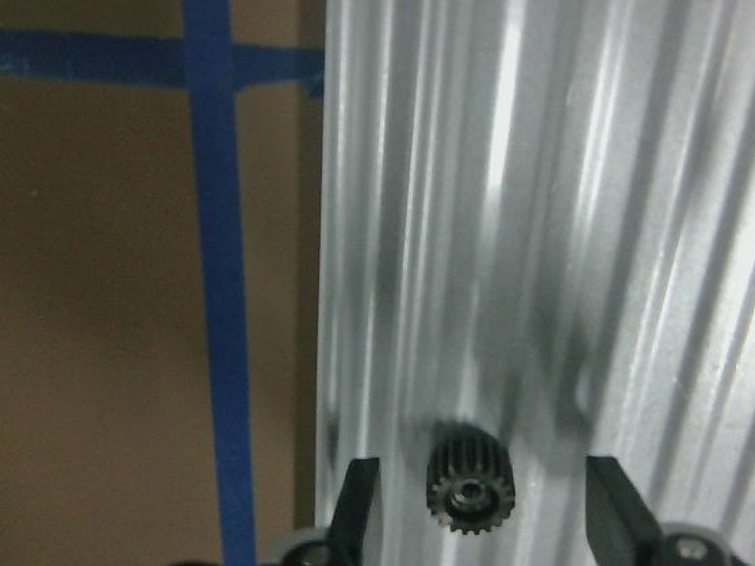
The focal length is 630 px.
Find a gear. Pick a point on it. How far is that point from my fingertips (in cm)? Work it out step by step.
Where the fingertips would meet: at (483, 496), depth: about 16.0 cm
Gear: at (470, 478), depth: about 14.7 cm
Forward = object depth - fingertip depth = 14.7 - 16.0 = -1.3 cm
Right of the fingertips: about -0.4 cm
Down from the fingertips: about -0.9 cm
Straight-line distance = sqrt(forward^2 + right^2 + down^2) = sqrt((-1.3)^2 + (-0.4)^2 + (-0.9)^2) = 1.6 cm
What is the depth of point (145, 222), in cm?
14.3
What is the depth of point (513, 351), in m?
0.149
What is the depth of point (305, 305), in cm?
14.8
